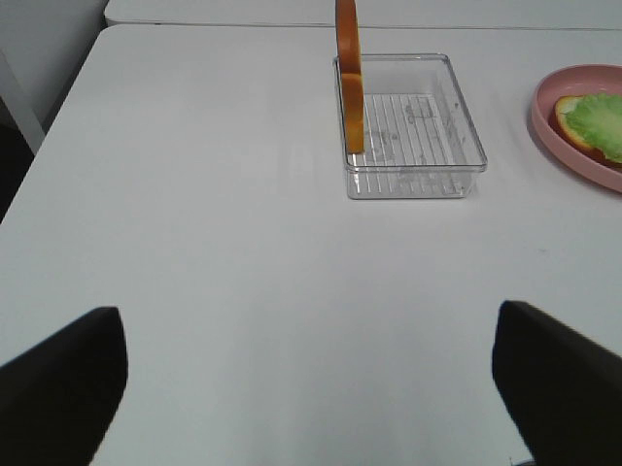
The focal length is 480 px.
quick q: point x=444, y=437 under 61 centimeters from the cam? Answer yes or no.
Yes.

